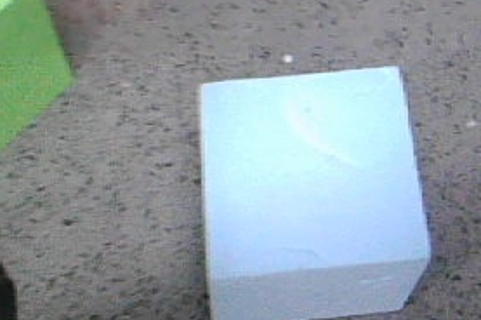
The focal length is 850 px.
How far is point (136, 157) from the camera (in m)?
0.30
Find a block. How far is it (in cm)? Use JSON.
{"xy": [313, 204], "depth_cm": 23.3}
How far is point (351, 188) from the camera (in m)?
0.23
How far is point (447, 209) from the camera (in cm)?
29.6
